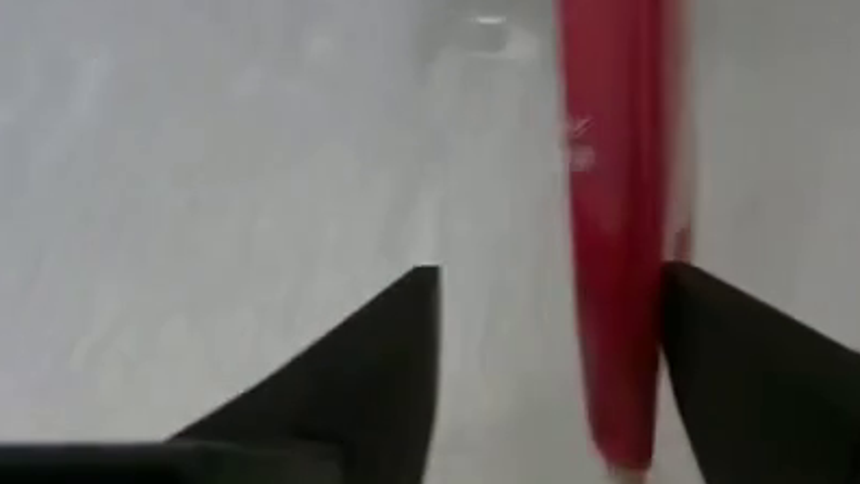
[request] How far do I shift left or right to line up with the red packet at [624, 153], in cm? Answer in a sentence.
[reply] For the fingers to line up with the red packet at [624, 153], the hand should shift 1.0 cm right.
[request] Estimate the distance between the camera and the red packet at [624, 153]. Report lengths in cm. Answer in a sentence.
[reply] The red packet at [624, 153] sits 10.5 cm from the camera.
